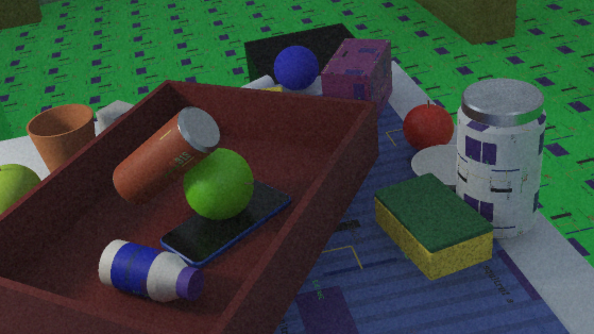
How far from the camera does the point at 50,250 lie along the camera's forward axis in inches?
29.14

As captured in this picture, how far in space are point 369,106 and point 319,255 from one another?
0.647ft

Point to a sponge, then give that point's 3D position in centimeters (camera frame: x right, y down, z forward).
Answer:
(434, 226), at (12.9, 5.6, 65.9)

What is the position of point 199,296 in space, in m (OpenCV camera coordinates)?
(-0.095, 0.126, 0.660)

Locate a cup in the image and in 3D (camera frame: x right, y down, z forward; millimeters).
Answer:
[57,124], at (-320, -56, 881)

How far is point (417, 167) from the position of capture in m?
0.790

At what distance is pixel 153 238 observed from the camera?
741 mm

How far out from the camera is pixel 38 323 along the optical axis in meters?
0.595

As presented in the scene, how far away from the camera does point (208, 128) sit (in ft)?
2.228

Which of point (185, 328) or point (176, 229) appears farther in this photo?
point (176, 229)

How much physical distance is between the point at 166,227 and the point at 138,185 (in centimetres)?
7.1

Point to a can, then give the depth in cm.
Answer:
(167, 155), 67.3 cm

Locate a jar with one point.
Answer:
[502,152]

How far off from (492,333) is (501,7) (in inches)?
94.37

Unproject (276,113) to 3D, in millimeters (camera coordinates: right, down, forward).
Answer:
(-26, -68, 860)

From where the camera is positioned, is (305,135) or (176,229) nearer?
(176,229)

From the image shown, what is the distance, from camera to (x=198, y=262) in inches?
27.15

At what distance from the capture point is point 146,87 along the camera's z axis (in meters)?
2.816

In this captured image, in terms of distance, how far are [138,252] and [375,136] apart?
1.061ft

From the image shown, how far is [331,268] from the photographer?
0.681 meters
